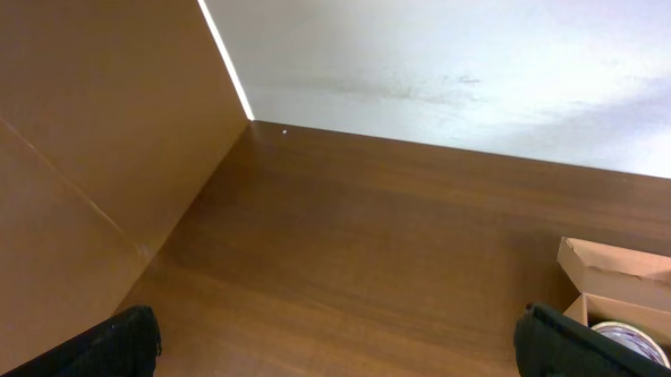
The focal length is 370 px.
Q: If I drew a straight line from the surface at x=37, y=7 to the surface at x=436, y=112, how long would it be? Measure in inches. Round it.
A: 26in
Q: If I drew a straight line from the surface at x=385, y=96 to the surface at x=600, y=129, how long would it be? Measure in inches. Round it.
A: 16in
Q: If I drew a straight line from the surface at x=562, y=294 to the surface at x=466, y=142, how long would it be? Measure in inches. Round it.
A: 14in
